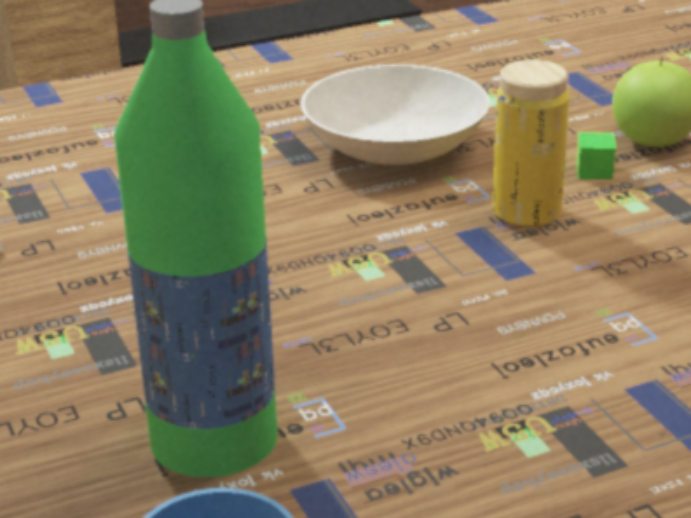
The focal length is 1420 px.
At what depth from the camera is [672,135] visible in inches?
52.33

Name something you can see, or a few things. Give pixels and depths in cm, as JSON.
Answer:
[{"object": "block", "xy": [595, 156], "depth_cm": 129.4}, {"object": "jar", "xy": [531, 143], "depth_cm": 118.2}, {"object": "bottle", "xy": [198, 253], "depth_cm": 85.6}]

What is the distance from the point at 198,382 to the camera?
90.3 cm

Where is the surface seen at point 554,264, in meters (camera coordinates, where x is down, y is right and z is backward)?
(0.004, 0.173, -1.174)

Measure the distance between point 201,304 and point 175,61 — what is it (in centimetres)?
15.0

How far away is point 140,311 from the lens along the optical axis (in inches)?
35.37

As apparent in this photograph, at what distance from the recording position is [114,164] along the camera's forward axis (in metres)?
1.354

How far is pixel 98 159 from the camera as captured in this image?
4.479 feet

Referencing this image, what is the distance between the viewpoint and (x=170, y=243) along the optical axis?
0.854m

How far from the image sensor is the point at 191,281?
0.866 m

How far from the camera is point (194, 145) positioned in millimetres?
826

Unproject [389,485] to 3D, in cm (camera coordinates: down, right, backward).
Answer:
(14.9, 2.9, -92.9)
